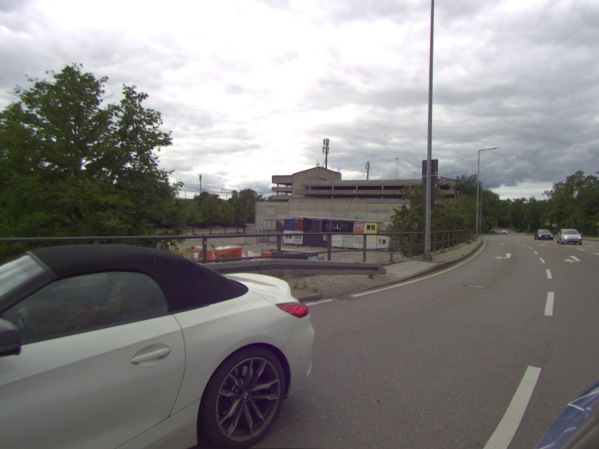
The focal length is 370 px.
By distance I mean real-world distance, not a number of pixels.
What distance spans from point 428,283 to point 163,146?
13.8 meters

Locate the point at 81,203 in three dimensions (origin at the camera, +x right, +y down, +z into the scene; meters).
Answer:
(-8.75, -0.80, 14.52)

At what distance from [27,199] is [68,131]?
3470mm

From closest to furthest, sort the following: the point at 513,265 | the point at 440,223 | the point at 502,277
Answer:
the point at 502,277, the point at 513,265, the point at 440,223

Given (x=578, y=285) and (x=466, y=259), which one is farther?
(x=466, y=259)

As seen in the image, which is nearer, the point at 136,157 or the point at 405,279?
the point at 405,279

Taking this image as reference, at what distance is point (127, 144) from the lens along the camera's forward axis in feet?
54.8

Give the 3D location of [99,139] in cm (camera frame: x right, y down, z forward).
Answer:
(-956, -390, 1726)

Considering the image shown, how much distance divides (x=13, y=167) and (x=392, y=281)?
17.0 meters

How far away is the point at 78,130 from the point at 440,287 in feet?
57.9

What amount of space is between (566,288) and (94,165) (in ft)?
59.1

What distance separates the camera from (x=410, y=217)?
1297 inches

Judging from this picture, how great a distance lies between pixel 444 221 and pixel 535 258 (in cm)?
1416

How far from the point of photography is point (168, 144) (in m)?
18.1

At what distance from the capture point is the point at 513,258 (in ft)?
58.8

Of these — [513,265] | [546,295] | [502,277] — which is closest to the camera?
[546,295]

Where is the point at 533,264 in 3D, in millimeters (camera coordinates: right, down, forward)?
(9368, 1532, 15428)

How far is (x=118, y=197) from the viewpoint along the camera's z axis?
15.7 metres

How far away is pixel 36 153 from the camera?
13.4 metres

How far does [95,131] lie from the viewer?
17967 mm

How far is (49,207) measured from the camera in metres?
14.8

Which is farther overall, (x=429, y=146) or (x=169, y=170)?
(x=169, y=170)

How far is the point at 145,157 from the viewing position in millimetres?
17488
